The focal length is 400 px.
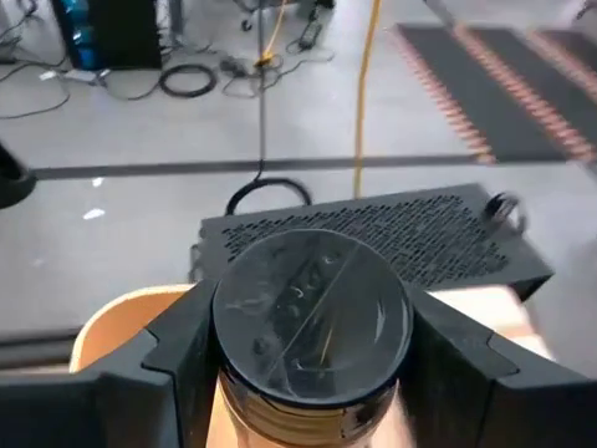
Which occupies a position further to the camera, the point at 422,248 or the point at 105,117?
the point at 105,117

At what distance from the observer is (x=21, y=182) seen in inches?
55.32

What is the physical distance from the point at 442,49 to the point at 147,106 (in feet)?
6.344

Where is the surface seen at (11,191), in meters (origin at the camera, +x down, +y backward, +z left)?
(-0.119, -1.372, 1.036)

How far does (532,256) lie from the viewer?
764 millimetres

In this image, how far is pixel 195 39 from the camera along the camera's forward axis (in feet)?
7.864

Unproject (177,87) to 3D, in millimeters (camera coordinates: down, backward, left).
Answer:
(-699, -2025, 624)

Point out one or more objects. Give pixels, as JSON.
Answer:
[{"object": "clear-lidded spice jar", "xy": [312, 330]}]

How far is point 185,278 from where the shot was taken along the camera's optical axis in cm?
128.5

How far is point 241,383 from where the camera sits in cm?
7.8

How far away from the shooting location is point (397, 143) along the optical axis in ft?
6.339

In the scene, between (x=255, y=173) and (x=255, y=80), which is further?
(x=255, y=80)

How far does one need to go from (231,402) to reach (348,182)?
164.4cm

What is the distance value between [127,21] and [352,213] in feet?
5.867

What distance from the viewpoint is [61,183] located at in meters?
1.491

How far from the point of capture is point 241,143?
1.786m

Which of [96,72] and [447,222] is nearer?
[447,222]
